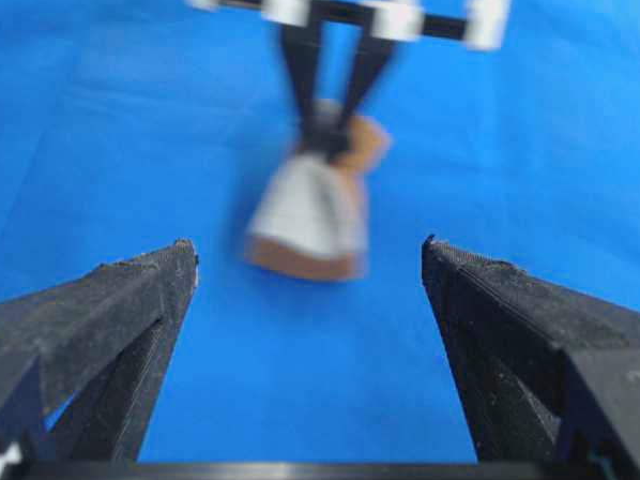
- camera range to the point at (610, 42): 46.8 centimetres
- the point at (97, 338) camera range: 10.8 centimetres
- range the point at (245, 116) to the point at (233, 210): 6.8 centimetres
